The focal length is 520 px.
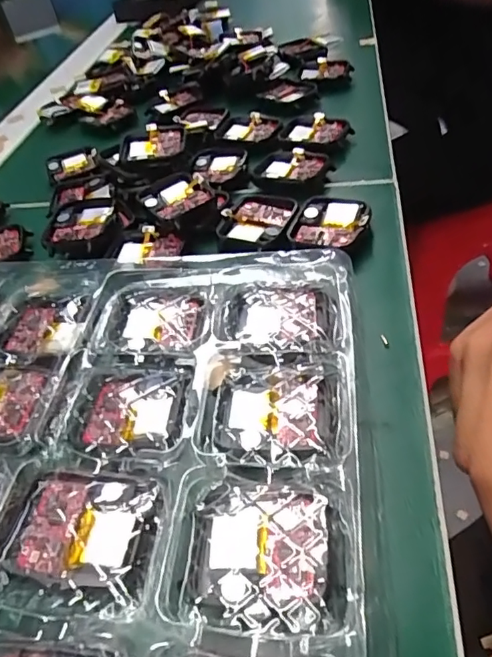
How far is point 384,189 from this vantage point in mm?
303

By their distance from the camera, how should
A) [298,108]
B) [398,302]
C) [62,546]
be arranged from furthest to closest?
[298,108] > [398,302] > [62,546]

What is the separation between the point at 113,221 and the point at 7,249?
69 millimetres

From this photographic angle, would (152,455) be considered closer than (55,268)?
Yes

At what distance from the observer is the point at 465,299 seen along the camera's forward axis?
123.1 cm

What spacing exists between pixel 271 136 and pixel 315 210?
0.104 meters

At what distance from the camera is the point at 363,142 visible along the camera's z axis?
1.138ft

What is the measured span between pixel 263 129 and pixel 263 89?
0.223 ft

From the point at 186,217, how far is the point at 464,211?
64.0cm

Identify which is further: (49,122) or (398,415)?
(49,122)

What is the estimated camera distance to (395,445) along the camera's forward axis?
0.613 feet

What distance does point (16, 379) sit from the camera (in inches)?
8.55

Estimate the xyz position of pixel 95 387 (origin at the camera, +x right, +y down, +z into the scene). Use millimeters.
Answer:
(-60, 23, 205)

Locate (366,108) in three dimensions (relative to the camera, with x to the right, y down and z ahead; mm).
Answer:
(89, -163, 384)

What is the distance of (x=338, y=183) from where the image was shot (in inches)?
12.32

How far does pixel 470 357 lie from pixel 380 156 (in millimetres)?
169

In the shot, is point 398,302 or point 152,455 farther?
point 398,302

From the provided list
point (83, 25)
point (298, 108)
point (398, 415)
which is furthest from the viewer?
point (83, 25)

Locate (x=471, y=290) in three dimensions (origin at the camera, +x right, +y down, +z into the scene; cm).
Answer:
(53.3, -8.9, 122.4)

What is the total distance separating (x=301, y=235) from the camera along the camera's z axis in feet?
0.881

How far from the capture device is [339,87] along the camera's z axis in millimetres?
410

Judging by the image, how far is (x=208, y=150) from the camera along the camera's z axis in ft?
1.132

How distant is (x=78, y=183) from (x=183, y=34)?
230 mm
